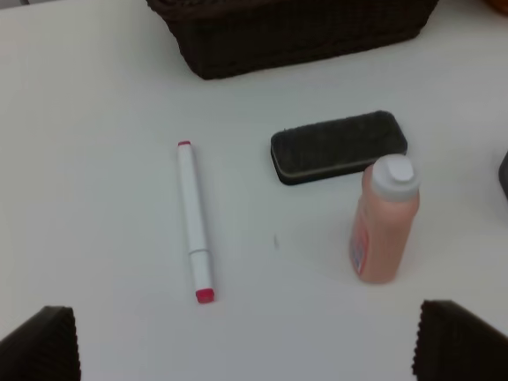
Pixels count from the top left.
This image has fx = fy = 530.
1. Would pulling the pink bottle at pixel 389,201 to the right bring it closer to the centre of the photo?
no
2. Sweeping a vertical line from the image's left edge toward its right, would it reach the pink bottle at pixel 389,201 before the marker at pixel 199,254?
no
